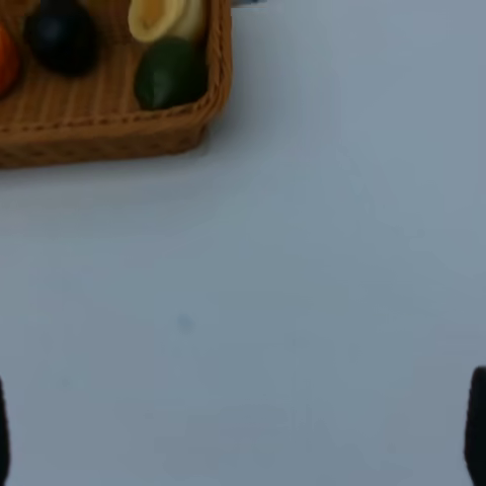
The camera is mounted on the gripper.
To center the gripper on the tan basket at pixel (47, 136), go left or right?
left
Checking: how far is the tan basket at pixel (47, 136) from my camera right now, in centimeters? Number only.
45.6
